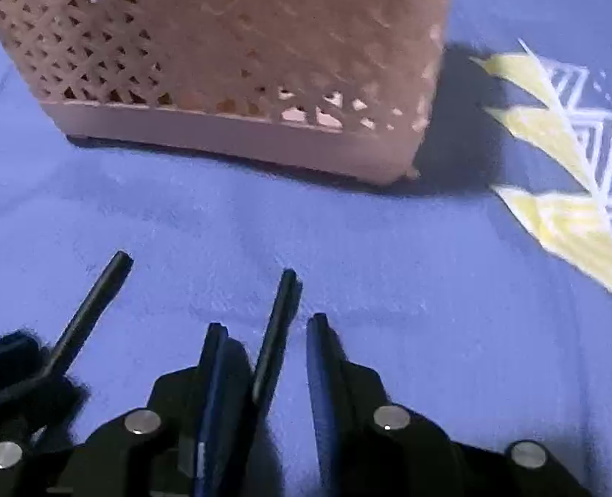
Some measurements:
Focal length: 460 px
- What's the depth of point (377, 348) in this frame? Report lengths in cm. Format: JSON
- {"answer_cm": 12.9}
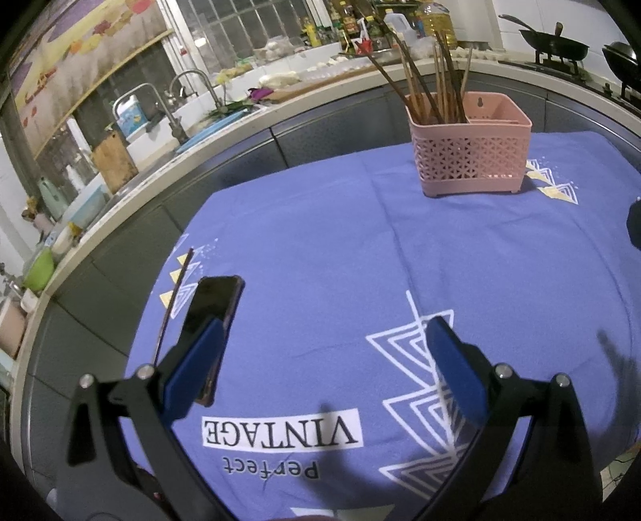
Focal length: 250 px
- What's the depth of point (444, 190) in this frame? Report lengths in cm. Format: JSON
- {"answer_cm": 29.4}
